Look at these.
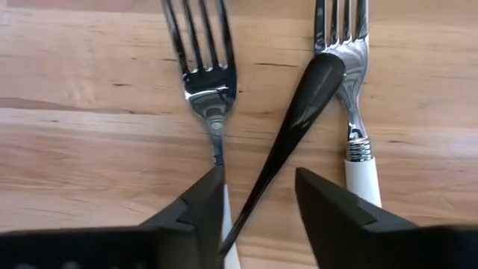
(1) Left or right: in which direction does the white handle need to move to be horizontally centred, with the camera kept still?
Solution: Left
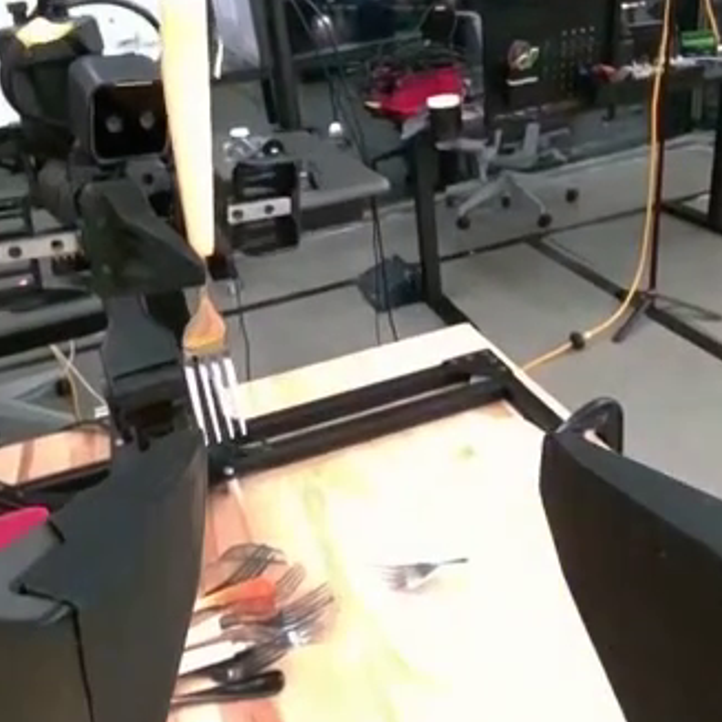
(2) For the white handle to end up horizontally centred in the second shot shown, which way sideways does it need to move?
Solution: Right
